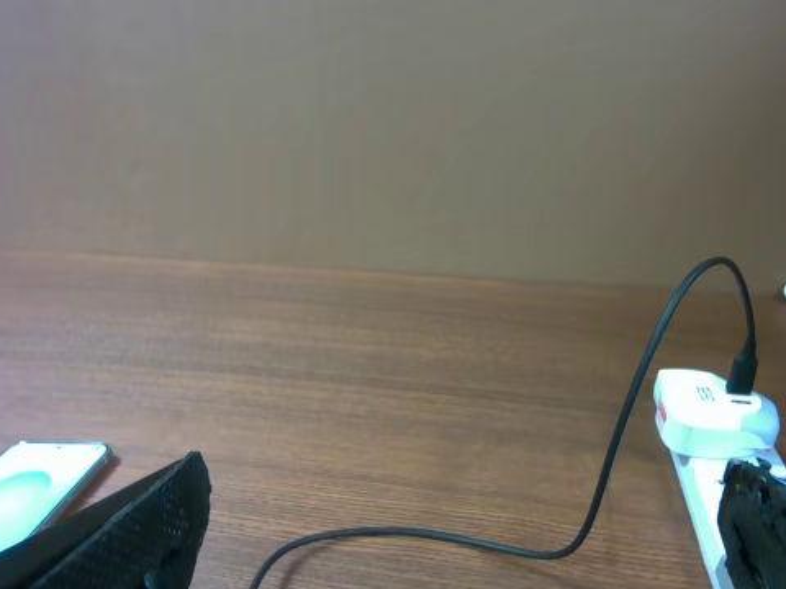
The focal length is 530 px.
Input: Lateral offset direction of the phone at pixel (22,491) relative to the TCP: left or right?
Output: left
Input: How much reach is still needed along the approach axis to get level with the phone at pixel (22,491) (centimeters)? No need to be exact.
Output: 16 centimeters
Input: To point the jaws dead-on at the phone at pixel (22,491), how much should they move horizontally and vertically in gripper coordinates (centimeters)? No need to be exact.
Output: left 27 centimeters; down 17 centimeters
